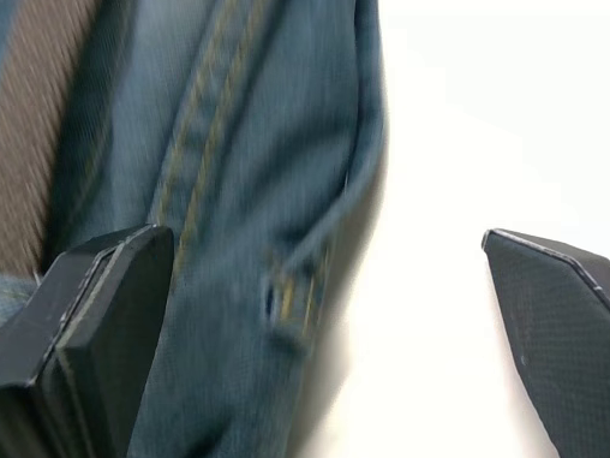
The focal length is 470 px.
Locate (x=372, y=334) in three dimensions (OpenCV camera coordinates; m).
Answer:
(0.017, 0.026, 0.117)

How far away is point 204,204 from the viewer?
0.108m

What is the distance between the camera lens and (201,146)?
11.2 cm

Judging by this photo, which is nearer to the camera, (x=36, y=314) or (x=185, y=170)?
(x=36, y=314)

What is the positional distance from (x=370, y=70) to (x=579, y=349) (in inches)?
3.43

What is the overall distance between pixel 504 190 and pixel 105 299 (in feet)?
0.312

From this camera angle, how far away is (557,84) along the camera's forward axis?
0.401 feet

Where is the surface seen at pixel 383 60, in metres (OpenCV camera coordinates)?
(0.023, -0.049, 0.139)

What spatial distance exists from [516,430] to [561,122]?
7.4 centimetres

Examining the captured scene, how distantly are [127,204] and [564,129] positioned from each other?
10.7 cm

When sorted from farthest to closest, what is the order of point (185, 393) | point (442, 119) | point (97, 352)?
point (442, 119)
point (185, 393)
point (97, 352)

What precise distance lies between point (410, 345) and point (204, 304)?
0.162 ft

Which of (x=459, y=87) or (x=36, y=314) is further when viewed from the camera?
(x=459, y=87)

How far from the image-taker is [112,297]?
0.064m

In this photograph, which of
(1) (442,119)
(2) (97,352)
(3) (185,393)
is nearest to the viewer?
(2) (97,352)

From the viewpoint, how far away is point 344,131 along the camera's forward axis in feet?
0.386

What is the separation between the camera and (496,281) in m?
0.097

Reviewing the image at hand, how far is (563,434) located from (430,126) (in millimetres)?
82

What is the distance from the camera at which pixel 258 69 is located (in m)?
0.116

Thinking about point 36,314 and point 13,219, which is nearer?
point 36,314

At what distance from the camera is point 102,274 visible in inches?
2.67

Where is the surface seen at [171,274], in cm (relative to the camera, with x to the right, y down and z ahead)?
(-2.7, 0.9, 9.4)

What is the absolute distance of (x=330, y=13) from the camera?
0.122 m
